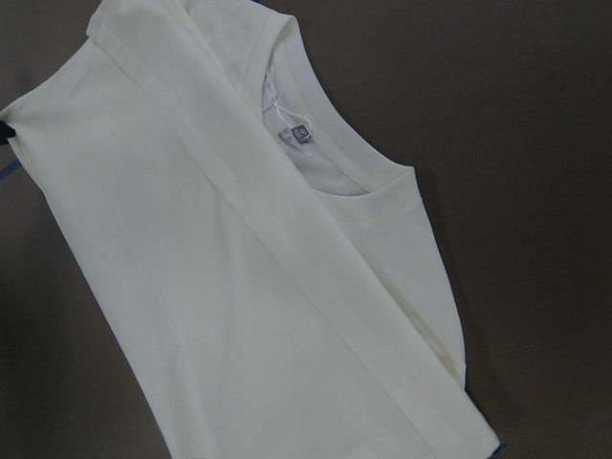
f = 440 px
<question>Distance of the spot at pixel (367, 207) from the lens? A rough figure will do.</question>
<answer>~33cm</answer>
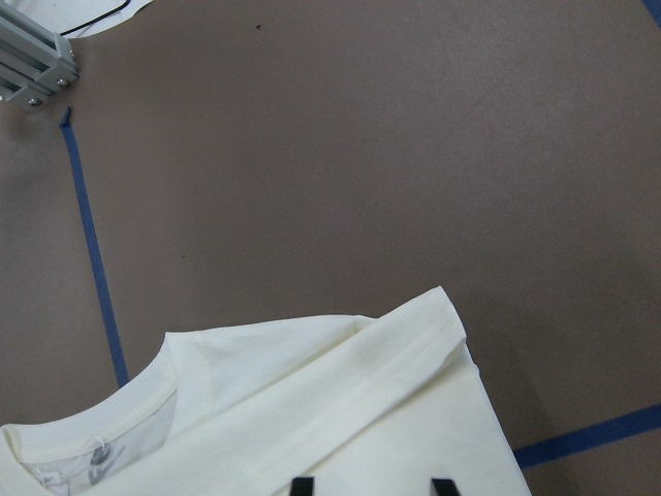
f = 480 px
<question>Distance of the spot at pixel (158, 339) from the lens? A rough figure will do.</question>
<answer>~33cm</answer>
